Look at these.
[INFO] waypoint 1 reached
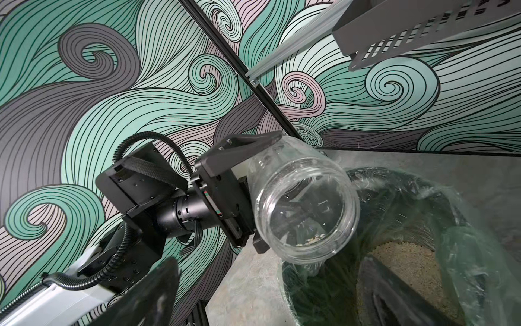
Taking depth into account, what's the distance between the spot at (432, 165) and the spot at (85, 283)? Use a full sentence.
The Euclidean distance from the spot at (432, 165) to the spot at (85, 283) measures 652 mm.
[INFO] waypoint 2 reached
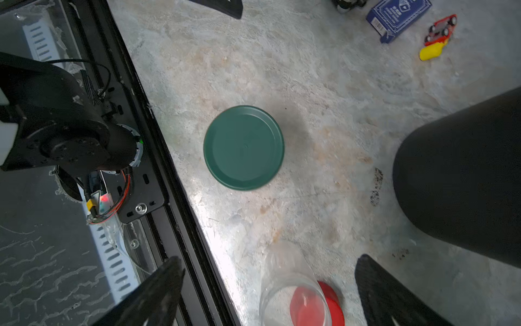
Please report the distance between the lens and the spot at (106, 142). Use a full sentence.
The spot at (106, 142) lies at roughly 206 mm from the camera.
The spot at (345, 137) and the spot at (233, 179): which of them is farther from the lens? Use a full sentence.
Out of the spot at (345, 137) and the spot at (233, 179), the one further from the camera is the spot at (345, 137).
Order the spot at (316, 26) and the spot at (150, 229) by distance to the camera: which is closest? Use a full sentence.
The spot at (316, 26) and the spot at (150, 229) differ in depth, and the closer of them is the spot at (150, 229).
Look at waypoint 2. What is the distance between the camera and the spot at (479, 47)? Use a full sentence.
The spot at (479, 47) sits 325 mm from the camera.
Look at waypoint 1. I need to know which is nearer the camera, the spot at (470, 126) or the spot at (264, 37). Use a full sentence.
Looking at the spot at (470, 126) and the spot at (264, 37), what sits nearer the lens is the spot at (470, 126).
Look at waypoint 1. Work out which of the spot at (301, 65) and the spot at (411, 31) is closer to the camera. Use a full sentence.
Measured from the camera, the closer of the spot at (301, 65) and the spot at (411, 31) is the spot at (411, 31).
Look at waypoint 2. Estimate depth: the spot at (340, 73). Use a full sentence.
The camera sees the spot at (340, 73) at a depth of 312 mm.
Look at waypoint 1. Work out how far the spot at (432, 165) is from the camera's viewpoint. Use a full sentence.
Relative to the camera, the spot at (432, 165) sits at a depth of 435 mm.
